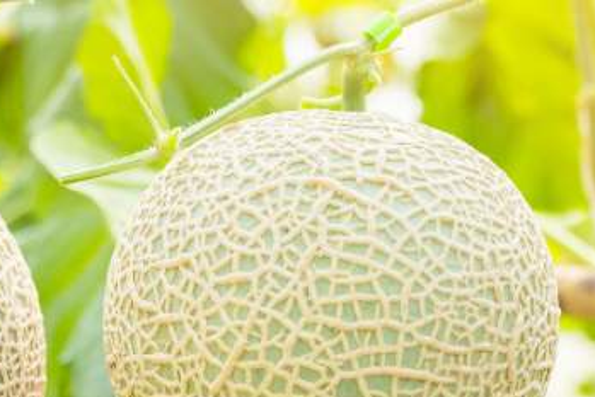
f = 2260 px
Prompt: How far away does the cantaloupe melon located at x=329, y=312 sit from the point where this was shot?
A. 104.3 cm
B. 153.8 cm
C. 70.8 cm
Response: C

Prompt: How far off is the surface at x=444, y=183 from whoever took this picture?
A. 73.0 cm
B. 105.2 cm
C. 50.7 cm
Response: A

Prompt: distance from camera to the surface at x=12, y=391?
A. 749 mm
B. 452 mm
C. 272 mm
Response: A

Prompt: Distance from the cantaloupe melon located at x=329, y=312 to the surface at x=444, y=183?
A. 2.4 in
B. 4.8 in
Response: A

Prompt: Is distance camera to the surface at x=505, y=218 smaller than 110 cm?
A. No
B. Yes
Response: B

